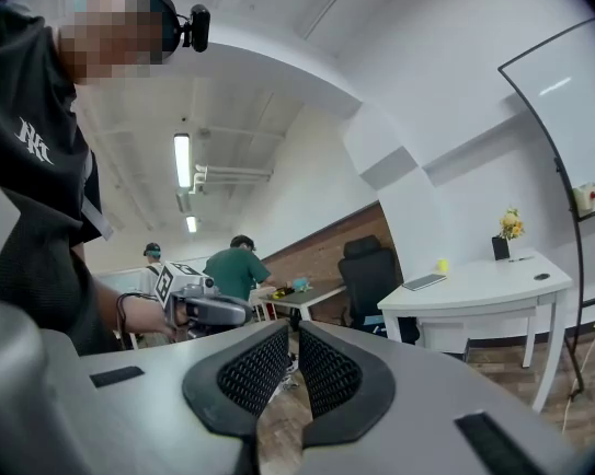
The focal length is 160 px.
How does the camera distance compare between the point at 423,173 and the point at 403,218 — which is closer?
the point at 423,173

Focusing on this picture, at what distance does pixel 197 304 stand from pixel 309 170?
2.030 metres

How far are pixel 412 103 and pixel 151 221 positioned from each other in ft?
19.128

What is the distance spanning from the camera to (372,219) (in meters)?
1.545

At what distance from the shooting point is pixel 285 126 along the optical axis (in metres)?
2.151

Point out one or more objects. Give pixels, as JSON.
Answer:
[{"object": "desk", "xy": [480, 285]}]

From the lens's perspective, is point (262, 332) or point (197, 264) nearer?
point (262, 332)

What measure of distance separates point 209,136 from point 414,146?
6.924 ft

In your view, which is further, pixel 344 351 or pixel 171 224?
pixel 171 224

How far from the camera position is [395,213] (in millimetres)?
1173

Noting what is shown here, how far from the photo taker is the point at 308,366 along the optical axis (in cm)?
8.8

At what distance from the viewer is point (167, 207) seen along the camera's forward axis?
349.2cm

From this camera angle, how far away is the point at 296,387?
109.4cm

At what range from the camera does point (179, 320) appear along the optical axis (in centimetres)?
21.5

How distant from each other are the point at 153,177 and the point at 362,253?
3.741 m

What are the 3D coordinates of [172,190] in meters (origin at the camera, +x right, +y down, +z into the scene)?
(-2.732, -1.031, 3.035)

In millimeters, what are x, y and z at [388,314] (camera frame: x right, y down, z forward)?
(453, 383, 718)

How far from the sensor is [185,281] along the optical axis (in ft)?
0.786
